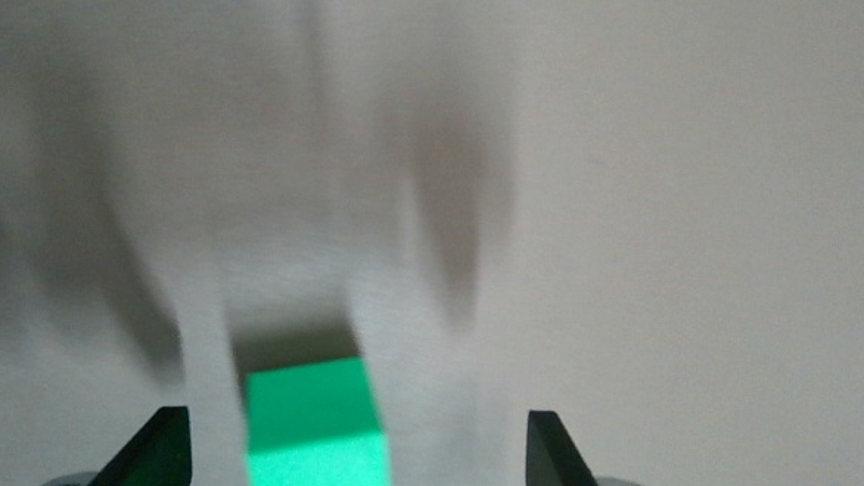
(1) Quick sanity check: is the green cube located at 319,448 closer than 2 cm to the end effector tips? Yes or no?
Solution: No
